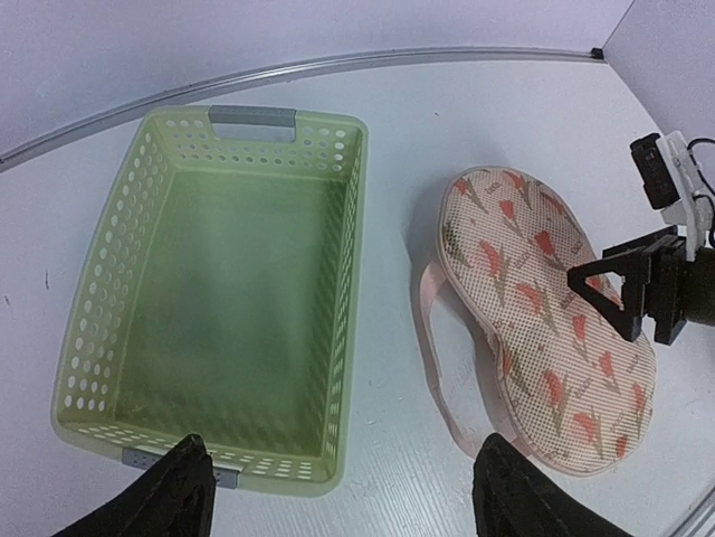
Does the bag at pixel (577, 385) appear to the left or to the right of the basket at pixel (212, 323) in the frame?
right

Is advancing the gripper 0.4 m too little to take its fingertips up to the basket at pixel (212, 323)? Return a boolean.
false

Does a forward move of 0.3 m take the gripper's fingertips past the bag at pixel (577, 385)? Return a boolean.
true

